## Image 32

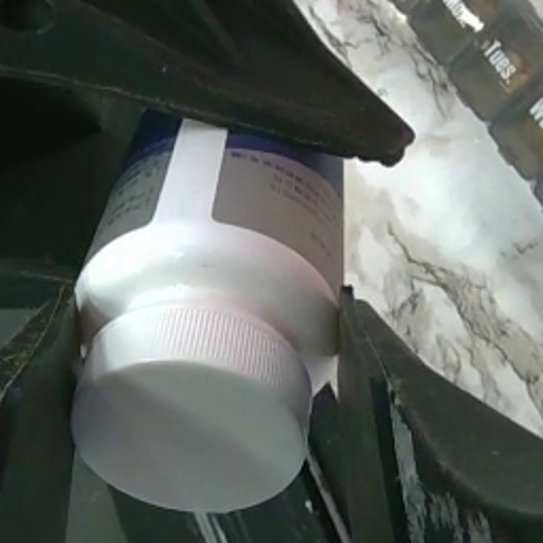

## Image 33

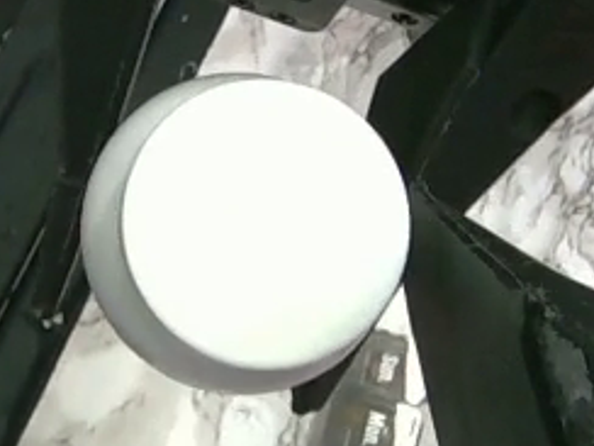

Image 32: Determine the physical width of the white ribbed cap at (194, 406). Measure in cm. 3.6 cm
